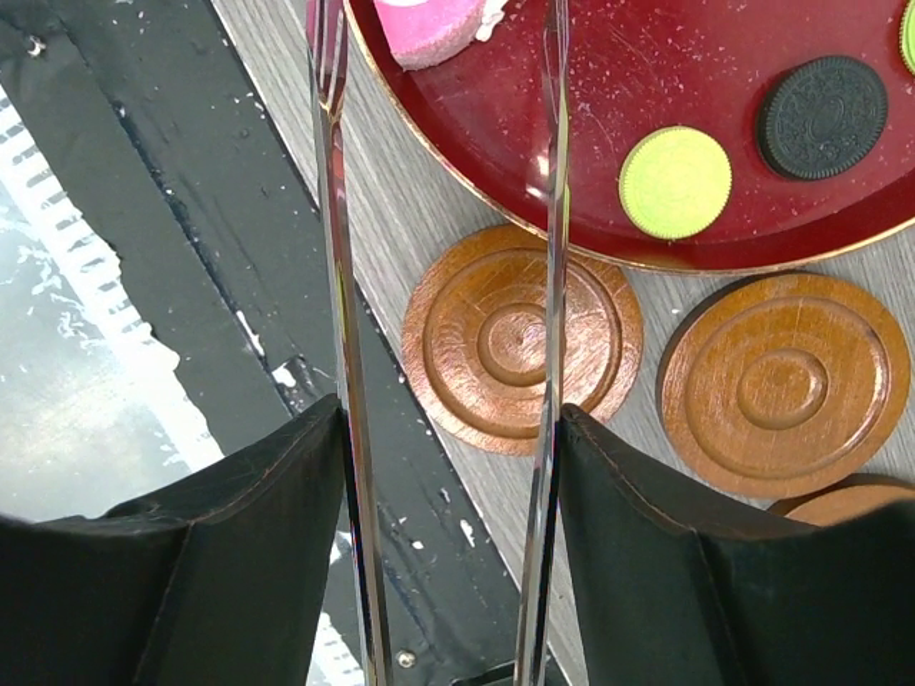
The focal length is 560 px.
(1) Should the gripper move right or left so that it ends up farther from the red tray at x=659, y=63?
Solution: Left.
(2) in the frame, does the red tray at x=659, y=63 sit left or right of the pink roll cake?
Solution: Right.
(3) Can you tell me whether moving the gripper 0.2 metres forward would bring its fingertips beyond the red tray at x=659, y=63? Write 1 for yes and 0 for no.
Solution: 1
